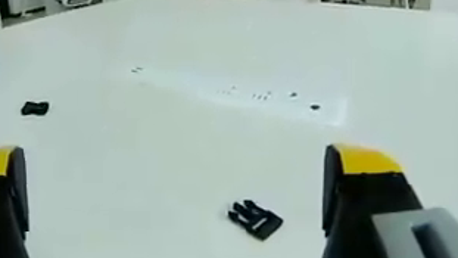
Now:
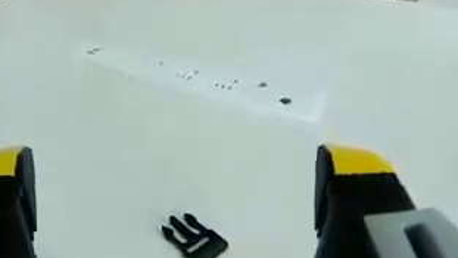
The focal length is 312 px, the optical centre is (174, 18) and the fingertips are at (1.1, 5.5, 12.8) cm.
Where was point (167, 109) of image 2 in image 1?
[211, 120]
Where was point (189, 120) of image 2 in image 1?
[232, 127]
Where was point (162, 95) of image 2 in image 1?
[205, 107]
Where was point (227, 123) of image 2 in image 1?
[266, 128]
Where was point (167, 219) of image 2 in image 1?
[231, 205]
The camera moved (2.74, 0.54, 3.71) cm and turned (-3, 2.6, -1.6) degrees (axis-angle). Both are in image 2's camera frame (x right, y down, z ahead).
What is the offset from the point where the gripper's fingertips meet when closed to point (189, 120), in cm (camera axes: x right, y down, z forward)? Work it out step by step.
In image 1: (232, 127)
Lens distortion: too large to triangulate
Depth ≈ 25.4 cm
Right of the camera ≈ 1.3 cm
Down from the camera ≈ 8.6 cm
From the fingertips = (right, down, depth) - fingertips = (1.3, 8.6, 25.4) - (1.1, 5.5, 12.8) = (0.2, 3.1, 12.6) cm
Between the fingers? no
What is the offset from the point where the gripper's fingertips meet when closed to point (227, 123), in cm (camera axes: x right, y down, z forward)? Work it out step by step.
In image 1: (266, 128)
Lens distortion: too large to triangulate
Depth ≈ 24.7 cm
Right of the camera ≈ 4.5 cm
Down from the camera ≈ 8.8 cm
From the fingertips = (right, down, depth) - fingertips = (4.5, 8.8, 24.7) - (1.1, 5.5, 12.8) = (3.4, 3.3, 11.9) cm
Between the fingers? no
